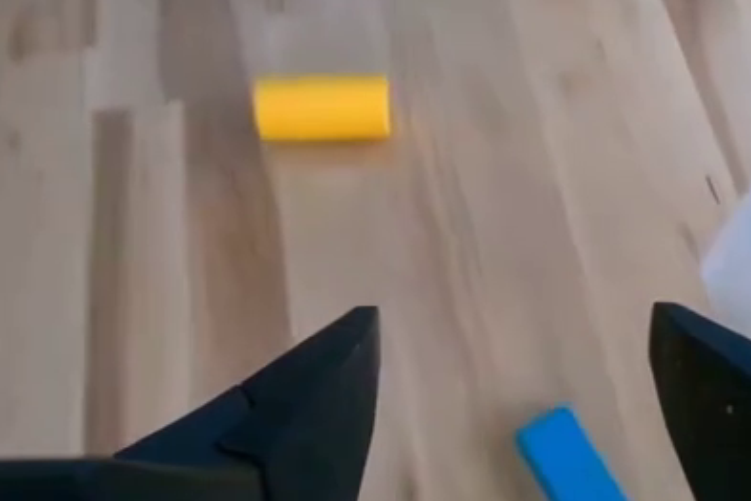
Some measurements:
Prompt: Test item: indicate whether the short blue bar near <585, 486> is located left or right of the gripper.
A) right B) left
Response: A

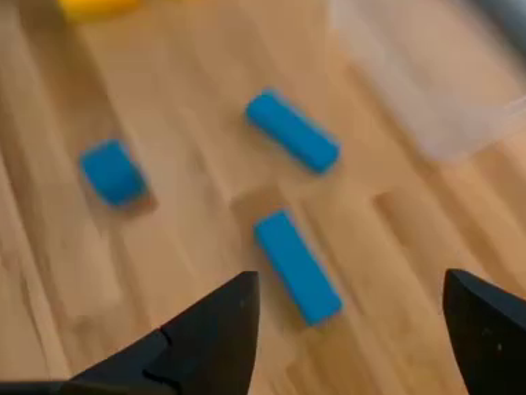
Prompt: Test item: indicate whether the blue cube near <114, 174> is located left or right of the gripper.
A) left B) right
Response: A

